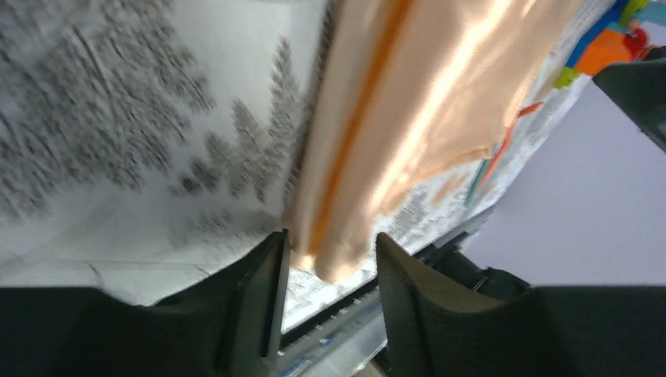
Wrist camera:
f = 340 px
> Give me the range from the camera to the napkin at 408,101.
About 4.2 inches from the camera.
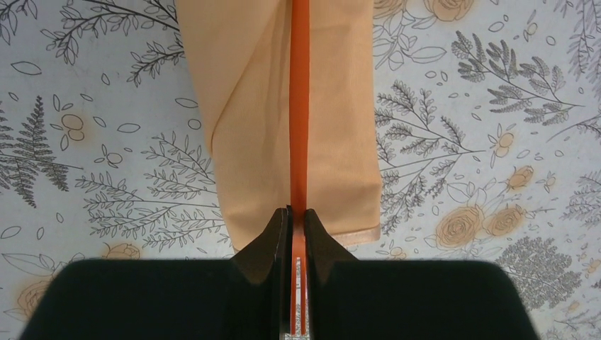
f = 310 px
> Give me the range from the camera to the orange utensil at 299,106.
About 5.4 inches from the camera.
